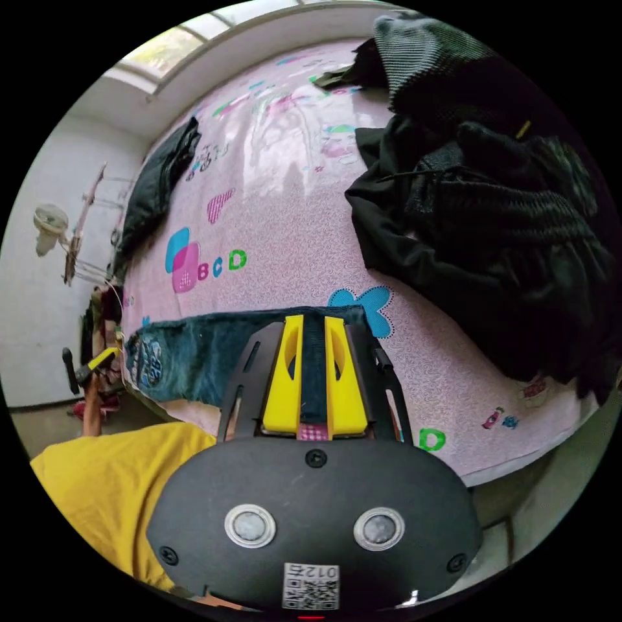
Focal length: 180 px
From where the picture was taken, the surface at (400, 172) is about 0.21m away.
The surface at (431, 337) appears at a camera distance of 0.24m.
Of the surface at (289, 222) and the surface at (448, 413), the lower depth value goes to the surface at (448, 413).
The surface at (361, 201) sits 0.23m from the camera.
